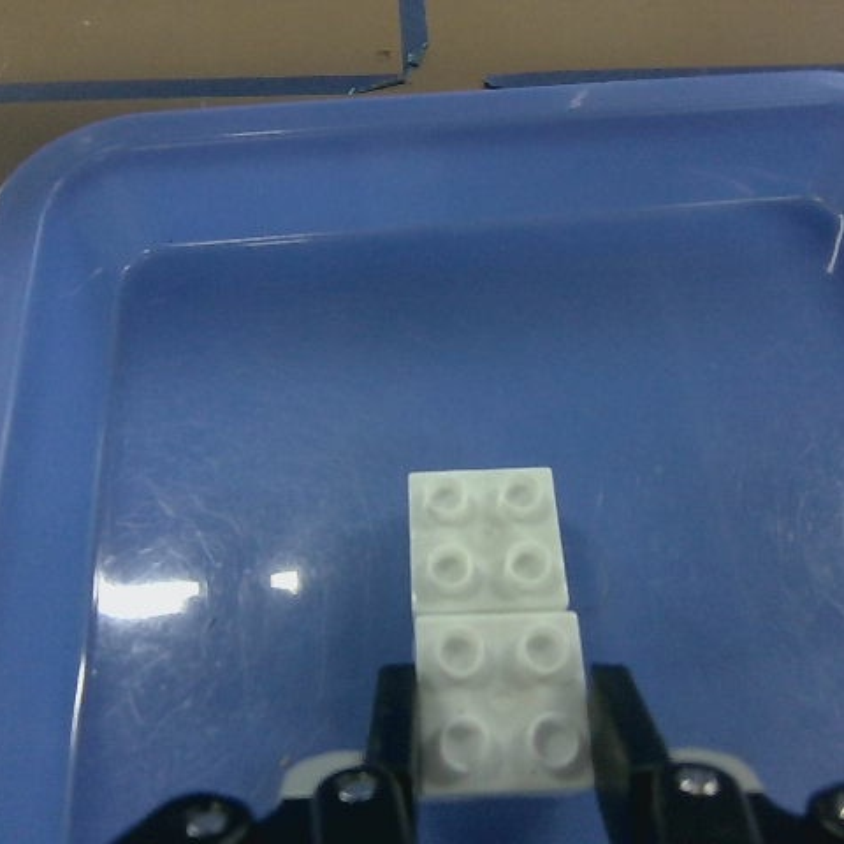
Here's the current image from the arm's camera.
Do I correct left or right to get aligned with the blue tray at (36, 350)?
Left
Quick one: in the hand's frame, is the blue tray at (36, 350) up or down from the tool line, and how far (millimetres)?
Up: 70 millimeters
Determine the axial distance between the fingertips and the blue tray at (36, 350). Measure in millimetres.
42 millimeters
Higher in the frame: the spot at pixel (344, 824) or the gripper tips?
The gripper tips
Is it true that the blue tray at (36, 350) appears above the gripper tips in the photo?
Yes
